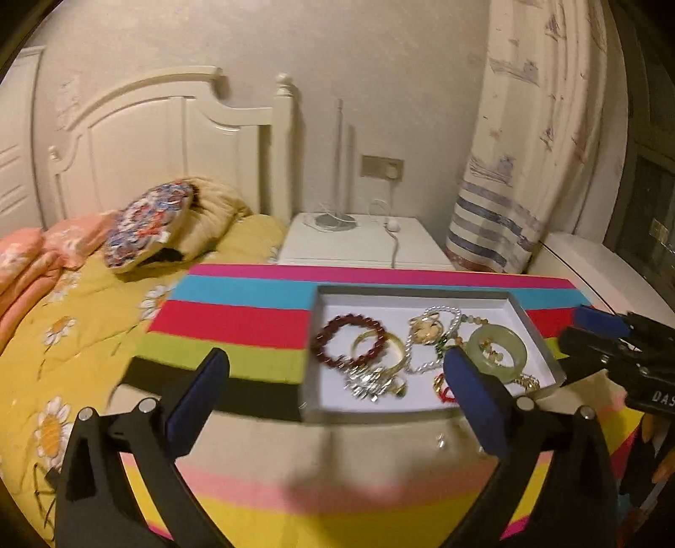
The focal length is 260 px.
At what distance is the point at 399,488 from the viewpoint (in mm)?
152

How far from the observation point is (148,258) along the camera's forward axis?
0.65 meters

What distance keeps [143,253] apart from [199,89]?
25.80 inches

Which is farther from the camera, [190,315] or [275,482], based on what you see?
[190,315]

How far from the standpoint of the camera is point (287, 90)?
2.400 ft

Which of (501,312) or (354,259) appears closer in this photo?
(501,312)

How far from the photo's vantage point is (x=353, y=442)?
18.9 cm

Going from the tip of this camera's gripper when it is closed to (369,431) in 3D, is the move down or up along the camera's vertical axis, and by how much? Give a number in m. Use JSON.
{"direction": "down", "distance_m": 0.100}

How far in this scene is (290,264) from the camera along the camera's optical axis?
71.3 cm

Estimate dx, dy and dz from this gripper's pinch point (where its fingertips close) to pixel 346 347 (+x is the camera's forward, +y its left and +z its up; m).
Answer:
(0.149, -0.012, -0.042)

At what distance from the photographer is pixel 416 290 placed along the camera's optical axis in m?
0.33

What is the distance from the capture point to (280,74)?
0.69 metres

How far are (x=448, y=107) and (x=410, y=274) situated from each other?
0.84m

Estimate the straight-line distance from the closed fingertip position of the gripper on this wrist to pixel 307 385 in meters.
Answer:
0.11

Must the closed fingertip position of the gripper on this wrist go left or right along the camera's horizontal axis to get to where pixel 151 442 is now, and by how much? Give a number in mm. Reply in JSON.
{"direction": "left", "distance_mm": 50}

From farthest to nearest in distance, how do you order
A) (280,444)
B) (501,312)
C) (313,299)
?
(501,312), (313,299), (280,444)

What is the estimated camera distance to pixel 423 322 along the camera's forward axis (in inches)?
11.92

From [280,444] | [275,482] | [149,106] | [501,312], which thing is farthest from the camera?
[149,106]

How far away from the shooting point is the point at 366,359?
250mm

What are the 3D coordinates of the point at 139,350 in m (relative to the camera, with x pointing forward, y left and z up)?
(0.242, 0.241, -0.090)

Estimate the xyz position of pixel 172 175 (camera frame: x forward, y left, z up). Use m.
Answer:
(0.877, 0.691, 0.432)

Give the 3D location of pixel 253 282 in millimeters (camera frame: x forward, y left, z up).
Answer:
(374, 123, -8)

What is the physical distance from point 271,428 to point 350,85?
3.351 feet

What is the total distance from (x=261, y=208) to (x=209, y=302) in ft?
2.48

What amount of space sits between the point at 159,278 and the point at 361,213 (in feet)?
2.62

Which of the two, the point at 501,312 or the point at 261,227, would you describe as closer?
the point at 501,312

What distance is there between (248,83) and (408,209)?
83.6 centimetres
